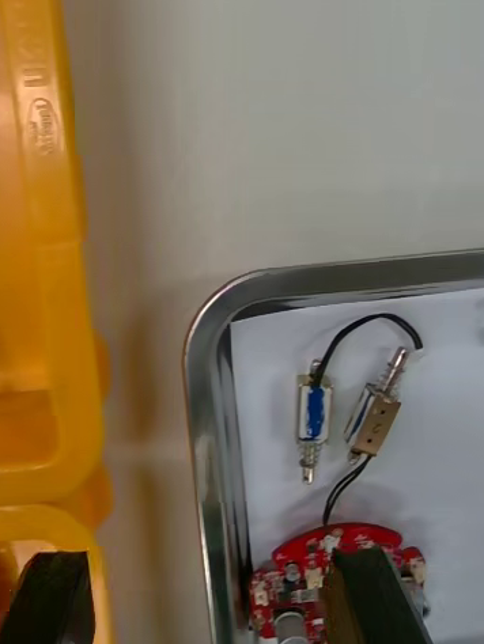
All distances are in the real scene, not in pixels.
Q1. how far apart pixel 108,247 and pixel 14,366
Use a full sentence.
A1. A string stretched from pixel 108,247 to pixel 14,366 would measure 70 mm.

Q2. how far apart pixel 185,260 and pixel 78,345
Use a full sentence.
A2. A string stretched from pixel 185,260 to pixel 78,345 would measure 79 mm.

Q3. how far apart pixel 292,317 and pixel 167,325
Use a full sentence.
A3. A string stretched from pixel 292,317 to pixel 167,325 would measure 58 mm.

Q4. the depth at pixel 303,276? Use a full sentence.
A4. The camera sees pixel 303,276 at a depth of 219 mm.

